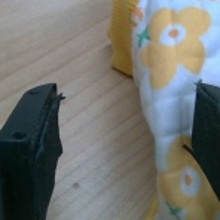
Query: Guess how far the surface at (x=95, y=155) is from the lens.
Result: I'd say 148 millimetres.
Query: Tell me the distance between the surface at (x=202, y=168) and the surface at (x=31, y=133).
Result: The distance is about 48 millimetres.
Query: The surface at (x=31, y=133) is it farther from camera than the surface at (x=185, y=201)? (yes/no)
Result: No.
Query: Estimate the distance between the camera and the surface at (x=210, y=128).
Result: Looks like 85 millimetres.
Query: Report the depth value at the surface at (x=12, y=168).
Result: That's 72 millimetres.
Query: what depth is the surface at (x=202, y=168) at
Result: 91 millimetres.
